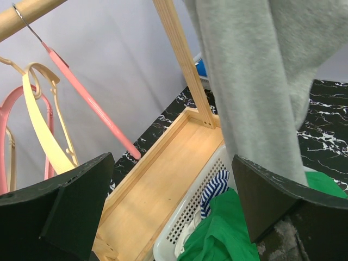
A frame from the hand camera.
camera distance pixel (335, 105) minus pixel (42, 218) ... 23.2 inches
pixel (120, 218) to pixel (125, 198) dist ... 2.7 inches
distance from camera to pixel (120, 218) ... 26.4 inches
